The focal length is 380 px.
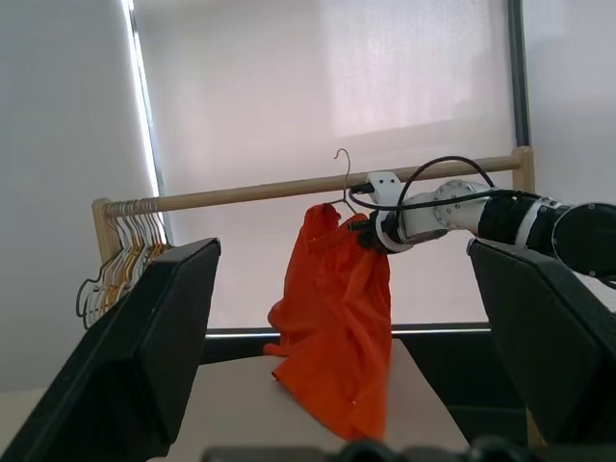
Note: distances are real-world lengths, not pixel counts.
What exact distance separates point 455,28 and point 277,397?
4.025 feet

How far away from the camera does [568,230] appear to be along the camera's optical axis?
327 mm

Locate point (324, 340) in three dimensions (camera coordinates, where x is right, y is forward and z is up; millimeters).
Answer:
(26, 621, -178)

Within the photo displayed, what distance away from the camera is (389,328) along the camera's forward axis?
58.0cm

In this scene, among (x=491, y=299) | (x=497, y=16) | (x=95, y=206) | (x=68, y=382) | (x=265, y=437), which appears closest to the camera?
(x=68, y=382)

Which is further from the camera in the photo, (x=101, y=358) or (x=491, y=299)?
(x=491, y=299)

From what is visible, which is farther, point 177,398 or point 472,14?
point 472,14

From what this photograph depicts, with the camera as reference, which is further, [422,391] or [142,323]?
[422,391]

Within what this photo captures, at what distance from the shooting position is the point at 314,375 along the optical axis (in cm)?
59.5

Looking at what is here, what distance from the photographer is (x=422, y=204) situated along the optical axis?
46.4cm

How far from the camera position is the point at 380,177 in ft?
1.826

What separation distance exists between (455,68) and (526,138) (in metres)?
0.321

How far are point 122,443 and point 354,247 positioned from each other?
558mm

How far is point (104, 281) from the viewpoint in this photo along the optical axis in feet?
2.261

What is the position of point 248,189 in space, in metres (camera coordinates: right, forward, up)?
(-0.119, 0.755, 0.083)

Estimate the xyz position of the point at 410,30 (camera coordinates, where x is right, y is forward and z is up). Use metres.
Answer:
(0.336, 1.252, 0.666)

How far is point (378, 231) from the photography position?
53.4 centimetres

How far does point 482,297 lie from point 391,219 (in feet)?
1.395

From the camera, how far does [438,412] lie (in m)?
0.497

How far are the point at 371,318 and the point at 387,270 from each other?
7.7cm

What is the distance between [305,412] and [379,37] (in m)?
1.204

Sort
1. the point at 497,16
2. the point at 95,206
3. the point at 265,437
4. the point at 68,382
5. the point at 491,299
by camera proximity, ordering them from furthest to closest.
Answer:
the point at 497,16 > the point at 95,206 > the point at 265,437 > the point at 491,299 > the point at 68,382

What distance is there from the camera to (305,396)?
568mm
